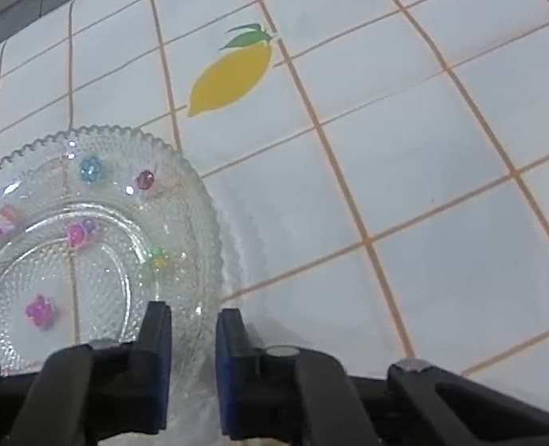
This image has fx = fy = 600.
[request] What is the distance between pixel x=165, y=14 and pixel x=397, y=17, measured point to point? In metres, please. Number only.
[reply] 0.119
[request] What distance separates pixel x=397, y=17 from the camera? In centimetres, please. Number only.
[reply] 22.2
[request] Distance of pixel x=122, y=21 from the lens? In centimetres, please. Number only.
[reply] 28.8
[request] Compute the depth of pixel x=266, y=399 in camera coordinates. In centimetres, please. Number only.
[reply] 9.7
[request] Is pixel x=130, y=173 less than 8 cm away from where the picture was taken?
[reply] no
